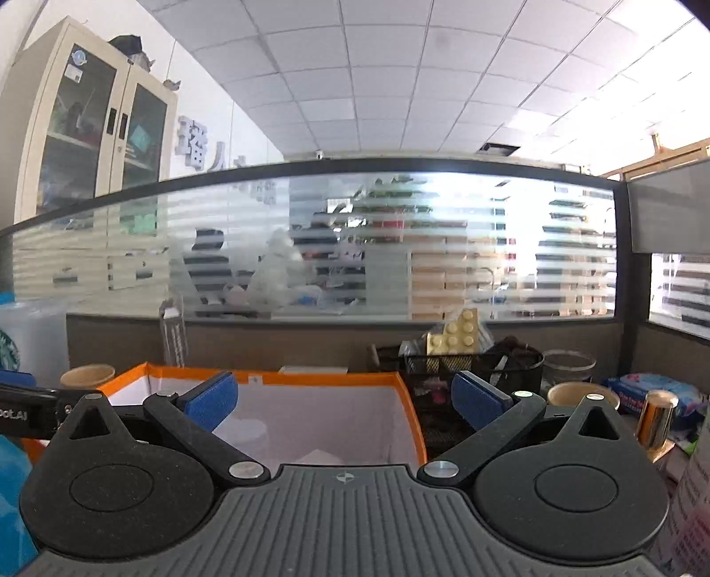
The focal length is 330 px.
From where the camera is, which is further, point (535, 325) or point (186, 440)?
point (535, 325)

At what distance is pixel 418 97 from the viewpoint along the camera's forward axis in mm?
2882

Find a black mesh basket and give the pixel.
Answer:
(466, 364)

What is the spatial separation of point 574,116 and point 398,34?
2.336 metres

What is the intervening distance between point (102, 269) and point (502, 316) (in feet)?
2.119

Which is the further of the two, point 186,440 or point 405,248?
point 405,248

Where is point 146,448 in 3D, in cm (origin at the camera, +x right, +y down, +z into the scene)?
(-4.2, 3.3, 5.6)

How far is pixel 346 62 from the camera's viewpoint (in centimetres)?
226.5

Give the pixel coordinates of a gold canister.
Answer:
(656,422)

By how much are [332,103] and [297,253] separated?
128.42 inches

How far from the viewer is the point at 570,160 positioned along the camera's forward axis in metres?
3.970

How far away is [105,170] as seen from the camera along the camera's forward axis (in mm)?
895

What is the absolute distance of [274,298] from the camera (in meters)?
0.440

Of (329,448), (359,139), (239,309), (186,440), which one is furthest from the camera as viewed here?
(359,139)

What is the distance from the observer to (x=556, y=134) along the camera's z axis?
3.213m

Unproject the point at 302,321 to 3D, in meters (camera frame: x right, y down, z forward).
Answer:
(-0.053, 0.035, 0.436)

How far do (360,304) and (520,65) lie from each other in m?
2.878

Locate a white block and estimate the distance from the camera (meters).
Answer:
[317, 455], 0.317 meters

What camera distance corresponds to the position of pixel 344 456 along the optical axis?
0.316 metres

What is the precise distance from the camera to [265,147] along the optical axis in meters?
3.791
